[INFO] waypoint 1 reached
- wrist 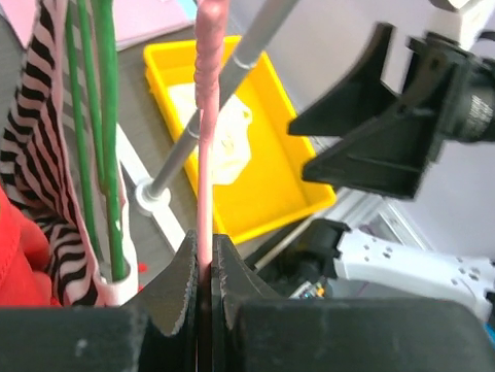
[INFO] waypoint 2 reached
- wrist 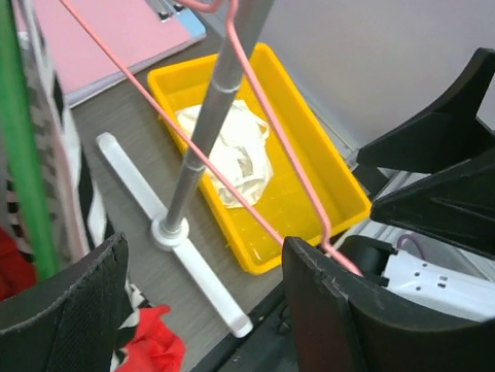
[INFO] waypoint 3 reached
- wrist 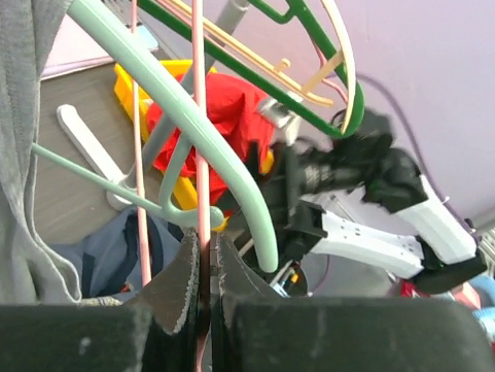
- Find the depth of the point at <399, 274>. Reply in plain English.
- The point at <399, 274> is at a depth of 72.2 cm.
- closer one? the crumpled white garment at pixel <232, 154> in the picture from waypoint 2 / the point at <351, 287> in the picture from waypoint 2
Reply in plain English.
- Of the crumpled white garment at pixel <232, 154> in the picture from waypoint 2 and the point at <351, 287> in the picture from waypoint 2, the lower depth value goes to the point at <351, 287> in the picture from waypoint 2.
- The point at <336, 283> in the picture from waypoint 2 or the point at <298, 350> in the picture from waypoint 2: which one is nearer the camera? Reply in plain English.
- Of the point at <336, 283> in the picture from waypoint 2 and the point at <298, 350> in the picture from waypoint 2, the shallower in depth is the point at <336, 283> in the picture from waypoint 2.
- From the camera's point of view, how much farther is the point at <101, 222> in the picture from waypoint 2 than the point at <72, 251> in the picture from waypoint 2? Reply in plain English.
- The depth of the point at <101, 222> in the picture from waypoint 2 exceeds that of the point at <72, 251> in the picture from waypoint 2 by 8.2 cm.
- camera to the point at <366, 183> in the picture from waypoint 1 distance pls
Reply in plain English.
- In camera coordinates, the point at <366, 183> in the picture from waypoint 1 has a depth of 30.0 cm.
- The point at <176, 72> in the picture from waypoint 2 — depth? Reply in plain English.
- The distance from the camera to the point at <176, 72> in the picture from waypoint 2 is 68.7 cm.
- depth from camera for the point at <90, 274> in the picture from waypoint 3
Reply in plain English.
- Seen from the camera, the point at <90, 274> in the picture from waypoint 3 lies at a depth of 50.7 cm.
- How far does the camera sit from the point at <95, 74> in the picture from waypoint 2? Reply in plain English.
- The distance from the camera to the point at <95, 74> in the picture from waypoint 2 is 67.5 cm.
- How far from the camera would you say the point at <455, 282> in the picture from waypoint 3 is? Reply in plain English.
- The distance between the lens and the point at <455, 282> in the picture from waypoint 3 is 68.6 cm.
